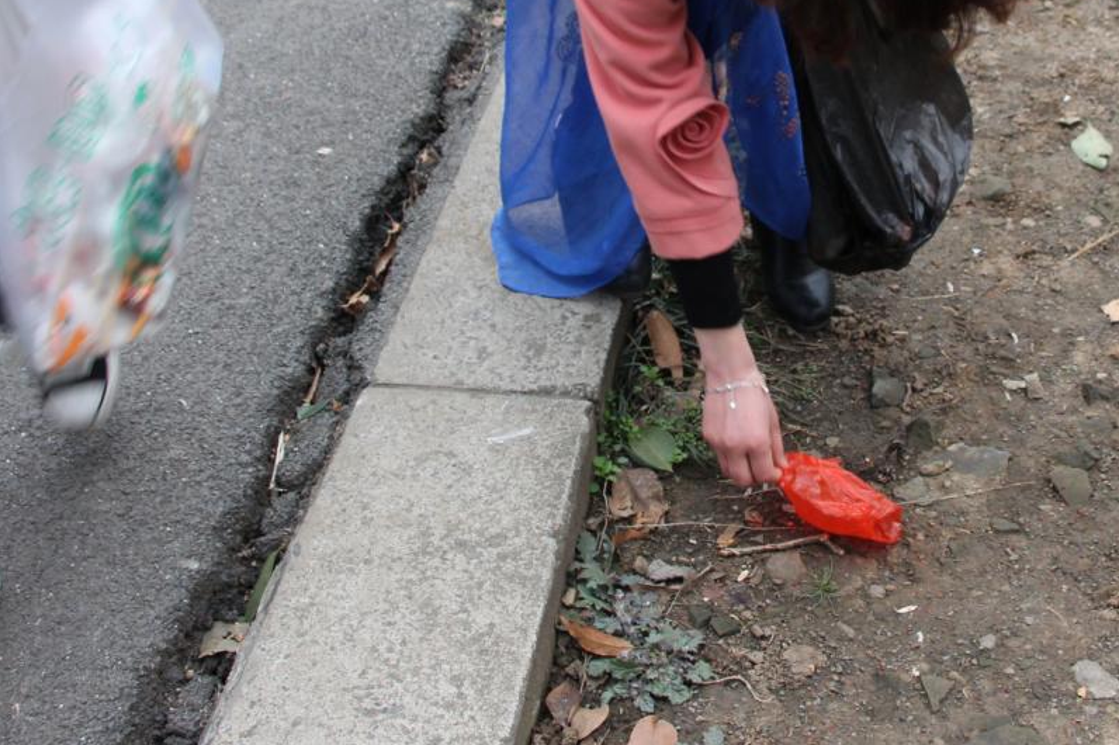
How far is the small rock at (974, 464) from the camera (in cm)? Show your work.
Edges: (945, 454), (1009, 465)
Actual span ≈ 10.1 cm
Span in pixels = √((1009 - 945)² + (465 - 454)²) = 65 px
Focal length ≈ 1500 px
Depth = focal length · actual span / span in pixels = 1500 · 10.1 / 65 = 233.1 cm
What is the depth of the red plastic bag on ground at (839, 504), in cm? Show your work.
Edges: (777, 484), (902, 511)
Actual span ≈ 18.3 cm
Span in pixels = √((902 - 777)² + (511 - 484)²) = 128 px
Depth = focal length · actual span / span in pixels = 1500 · 18.3 / 128 = 214.5 cm
